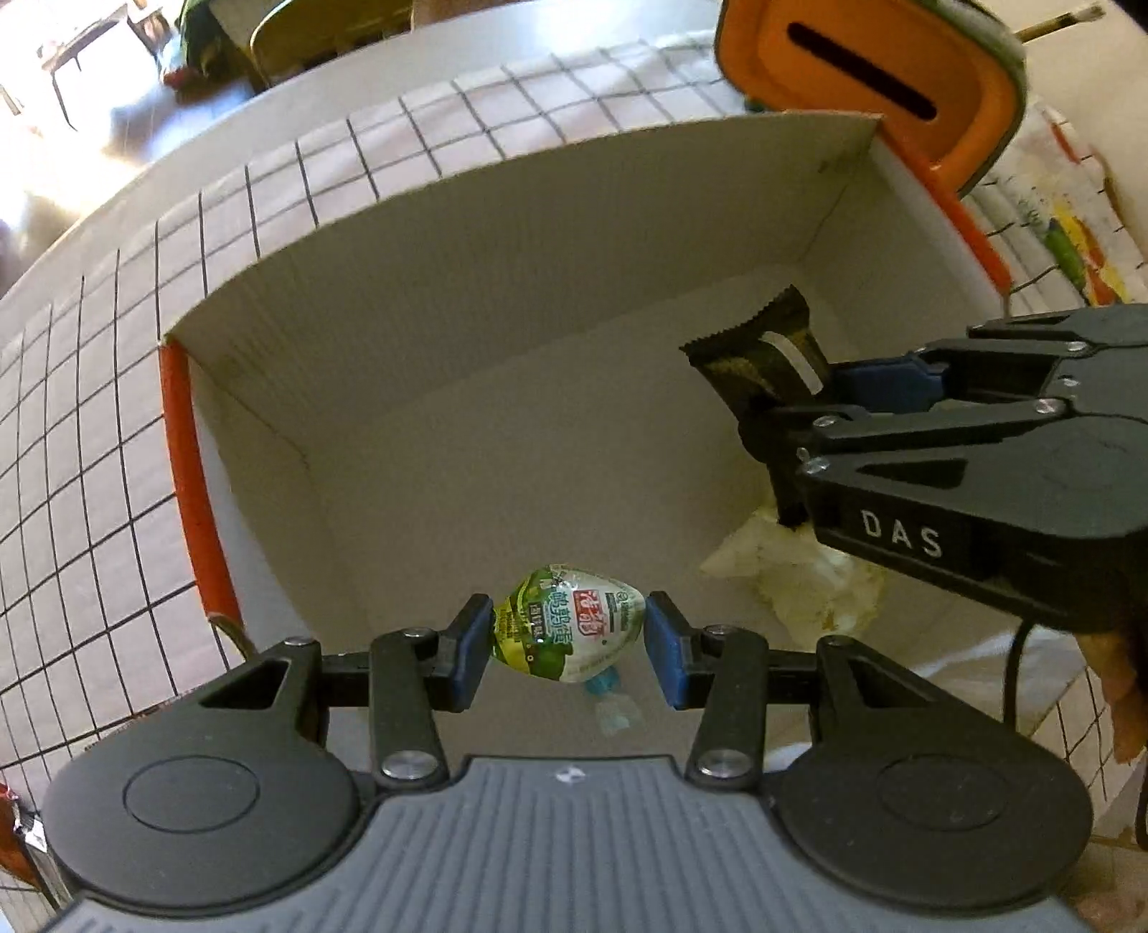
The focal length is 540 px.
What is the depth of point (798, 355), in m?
0.161
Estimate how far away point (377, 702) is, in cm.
7.3
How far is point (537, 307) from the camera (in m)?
0.205
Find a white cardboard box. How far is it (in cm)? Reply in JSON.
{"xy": [460, 301], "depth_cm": 18.1}
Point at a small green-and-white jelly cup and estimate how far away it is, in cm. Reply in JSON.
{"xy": [567, 624], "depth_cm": 13.9}
